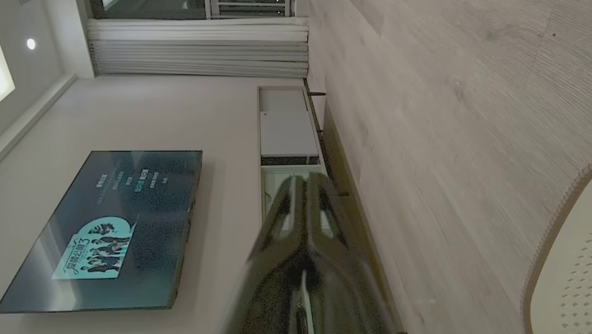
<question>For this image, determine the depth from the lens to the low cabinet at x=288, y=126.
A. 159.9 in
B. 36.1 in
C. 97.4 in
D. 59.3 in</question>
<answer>C.</answer>
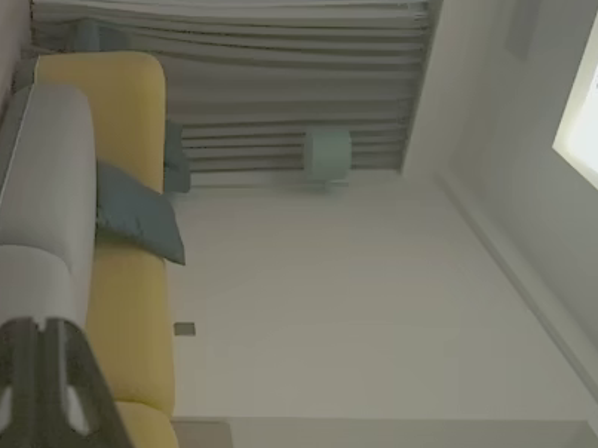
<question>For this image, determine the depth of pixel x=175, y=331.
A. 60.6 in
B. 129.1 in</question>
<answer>B.</answer>
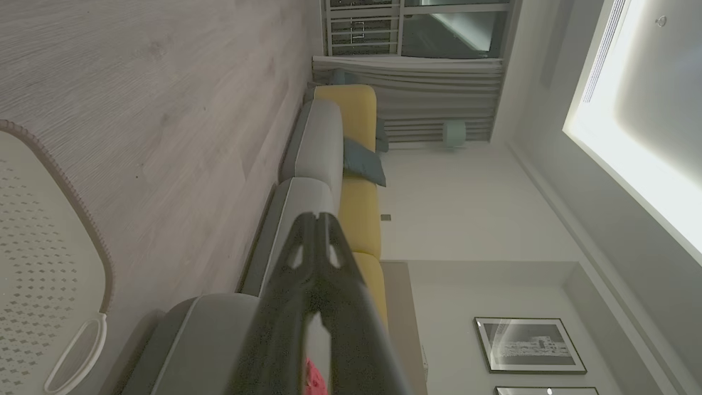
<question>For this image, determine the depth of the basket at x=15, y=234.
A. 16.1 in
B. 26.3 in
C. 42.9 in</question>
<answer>A.</answer>
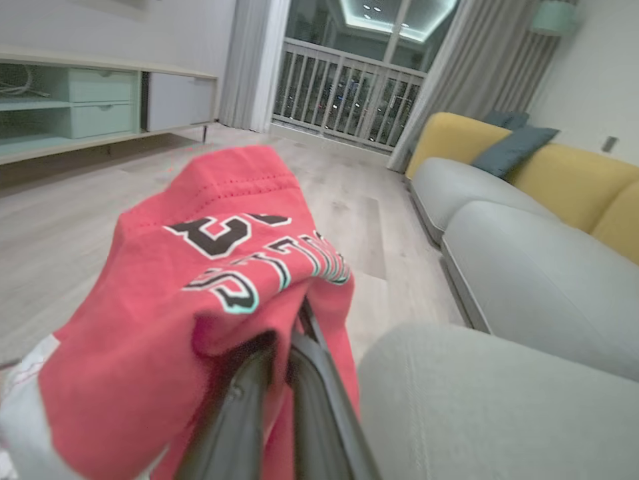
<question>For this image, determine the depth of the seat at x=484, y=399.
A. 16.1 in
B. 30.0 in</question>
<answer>A.</answer>
